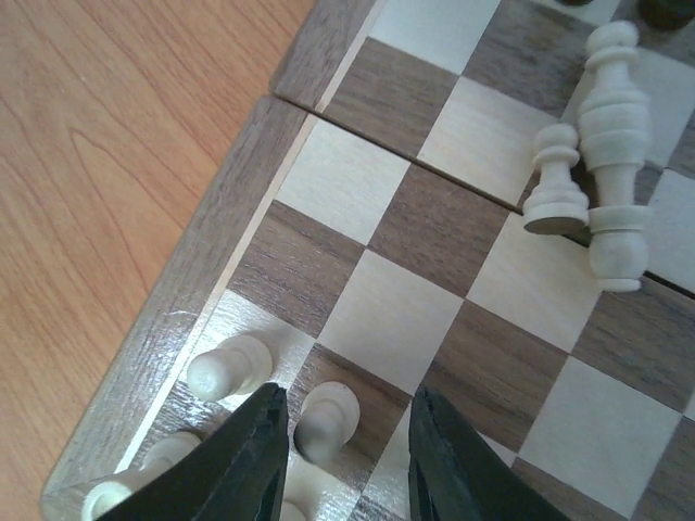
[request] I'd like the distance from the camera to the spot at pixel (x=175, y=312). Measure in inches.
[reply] 4.9 inches or so.
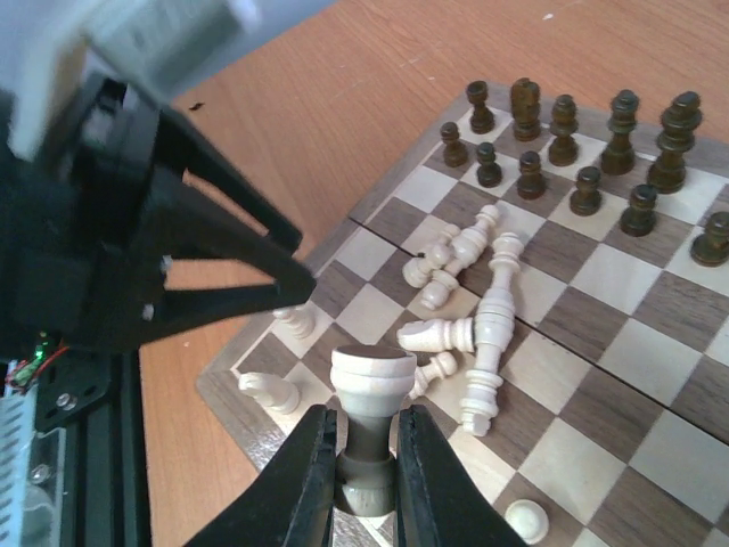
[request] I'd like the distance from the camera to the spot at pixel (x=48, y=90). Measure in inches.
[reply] 4.7 inches or so.
